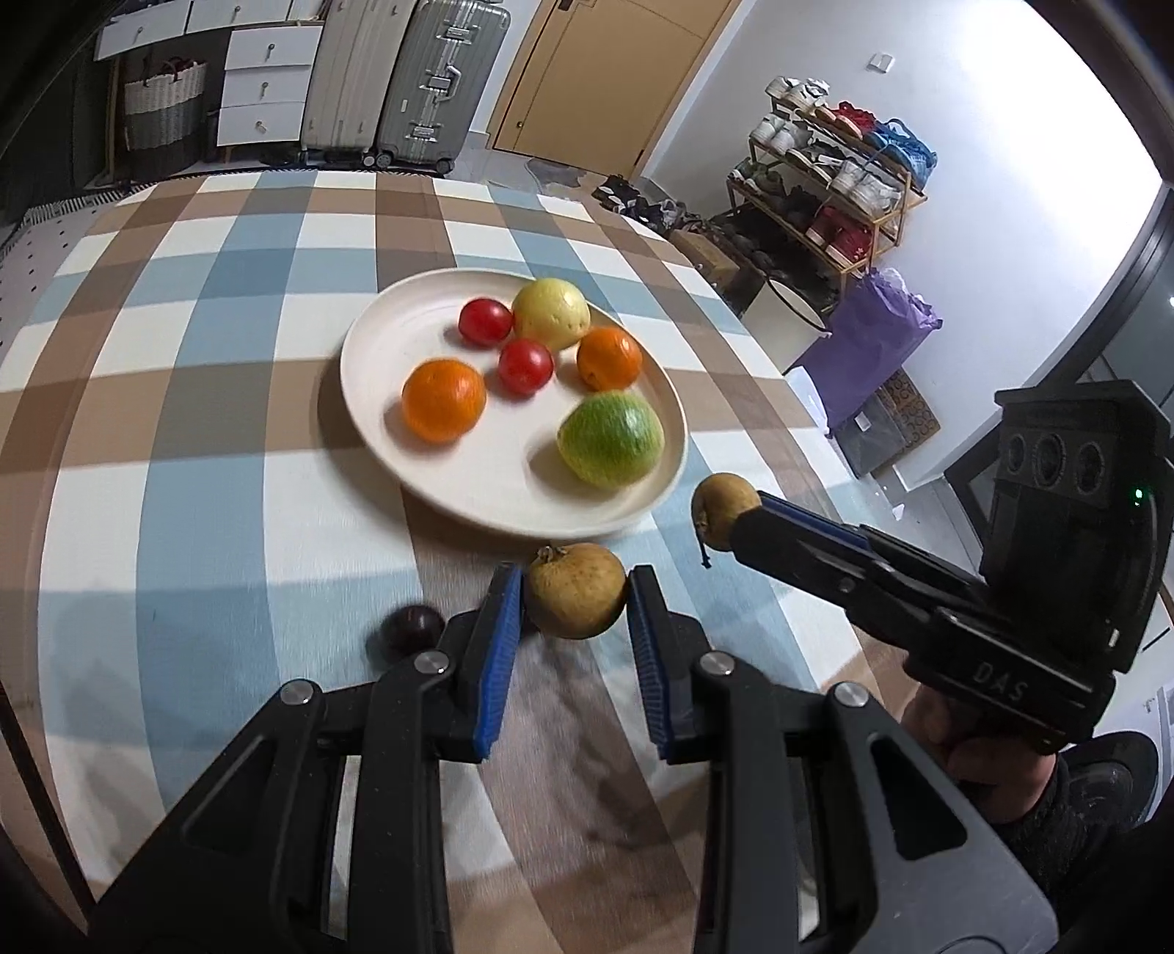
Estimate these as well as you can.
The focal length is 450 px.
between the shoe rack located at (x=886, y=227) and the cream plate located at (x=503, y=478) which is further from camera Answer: The shoe rack.
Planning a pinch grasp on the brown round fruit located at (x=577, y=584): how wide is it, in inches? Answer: ~1 in.
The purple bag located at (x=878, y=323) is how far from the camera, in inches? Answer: ~42 in.
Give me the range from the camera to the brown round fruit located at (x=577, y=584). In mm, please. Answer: ~113 mm.
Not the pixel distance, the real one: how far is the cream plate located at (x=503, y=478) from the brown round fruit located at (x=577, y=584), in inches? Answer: ~4 in.
